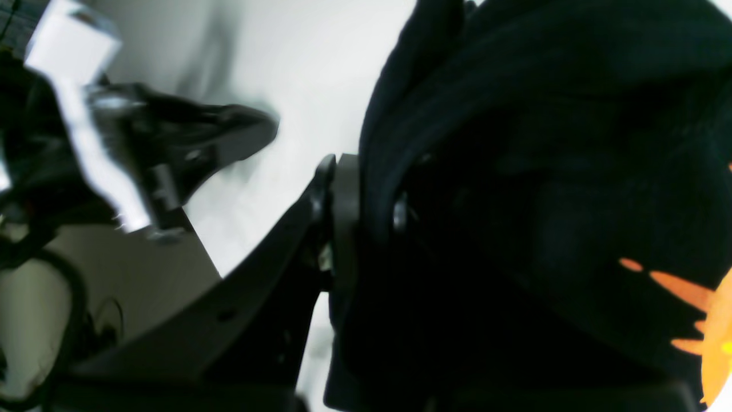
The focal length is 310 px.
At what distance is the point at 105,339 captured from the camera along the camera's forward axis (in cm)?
172.9

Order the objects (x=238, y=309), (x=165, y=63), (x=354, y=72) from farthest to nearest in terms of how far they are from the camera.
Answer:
(x=165, y=63) > (x=354, y=72) > (x=238, y=309)

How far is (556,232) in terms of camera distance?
15.3 centimetres

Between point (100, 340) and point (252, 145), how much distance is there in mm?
2208

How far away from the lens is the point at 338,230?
9.5 cm

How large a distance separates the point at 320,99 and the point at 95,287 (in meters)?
2.317

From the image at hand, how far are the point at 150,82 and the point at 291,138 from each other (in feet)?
0.807

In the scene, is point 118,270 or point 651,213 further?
point 118,270

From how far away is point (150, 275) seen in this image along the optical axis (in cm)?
160.5

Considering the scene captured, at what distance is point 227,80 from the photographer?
1.014 feet

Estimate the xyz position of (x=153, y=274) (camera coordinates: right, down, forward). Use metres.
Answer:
(-1.091, 0.348, 1.596)

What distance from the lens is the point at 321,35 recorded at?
0.258m

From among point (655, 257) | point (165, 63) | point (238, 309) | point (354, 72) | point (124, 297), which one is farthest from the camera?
point (124, 297)

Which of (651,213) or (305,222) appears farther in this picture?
(651,213)

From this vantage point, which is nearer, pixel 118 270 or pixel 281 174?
pixel 281 174

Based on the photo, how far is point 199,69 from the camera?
1.090 ft

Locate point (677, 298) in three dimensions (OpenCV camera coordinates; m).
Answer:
(0.135, 0.040, 0.134)

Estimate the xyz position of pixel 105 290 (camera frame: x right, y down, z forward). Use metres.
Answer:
(-1.509, 0.488, 1.793)

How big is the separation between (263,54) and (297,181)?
12.9 cm

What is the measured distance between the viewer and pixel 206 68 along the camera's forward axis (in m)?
0.327

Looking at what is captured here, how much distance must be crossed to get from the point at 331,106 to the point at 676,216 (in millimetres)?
214

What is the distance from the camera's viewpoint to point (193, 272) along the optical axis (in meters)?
1.450

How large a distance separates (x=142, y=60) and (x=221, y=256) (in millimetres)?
289
